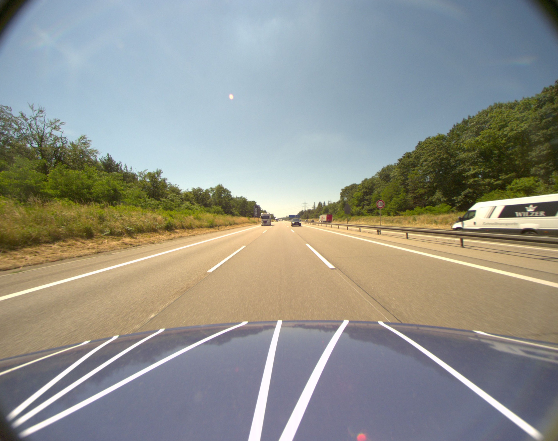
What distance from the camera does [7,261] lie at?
791 cm

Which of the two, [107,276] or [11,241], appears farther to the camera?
[11,241]

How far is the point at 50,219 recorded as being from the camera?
10886 mm

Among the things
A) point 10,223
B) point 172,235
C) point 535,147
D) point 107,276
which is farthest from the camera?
point 535,147

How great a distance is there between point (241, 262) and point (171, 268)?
2511 millimetres

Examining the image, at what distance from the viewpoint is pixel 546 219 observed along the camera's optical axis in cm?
987

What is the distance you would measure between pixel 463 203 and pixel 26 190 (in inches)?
2745

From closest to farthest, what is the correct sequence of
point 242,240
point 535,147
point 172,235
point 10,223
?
point 10,223, point 242,240, point 172,235, point 535,147

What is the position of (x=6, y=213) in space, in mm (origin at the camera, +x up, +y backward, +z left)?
(481, -9746, 13614)

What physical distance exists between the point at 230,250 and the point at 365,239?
9.55 m

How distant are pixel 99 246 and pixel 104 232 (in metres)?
1.90

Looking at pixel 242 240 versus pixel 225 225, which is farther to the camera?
pixel 225 225

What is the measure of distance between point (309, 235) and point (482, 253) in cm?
1206

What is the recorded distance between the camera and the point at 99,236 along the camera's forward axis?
12.7 m

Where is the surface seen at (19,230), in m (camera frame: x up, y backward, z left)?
(-0.40, -9.41, 12.52)

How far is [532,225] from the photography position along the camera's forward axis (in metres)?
10.4

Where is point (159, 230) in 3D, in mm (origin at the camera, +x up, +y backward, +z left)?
(-722, -19341, 11881)

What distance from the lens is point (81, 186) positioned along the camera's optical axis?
850 inches

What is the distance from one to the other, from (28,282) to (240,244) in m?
9.06

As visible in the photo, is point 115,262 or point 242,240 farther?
point 242,240

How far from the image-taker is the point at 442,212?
4346cm

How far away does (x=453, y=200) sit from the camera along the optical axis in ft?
157

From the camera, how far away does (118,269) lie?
7612 mm
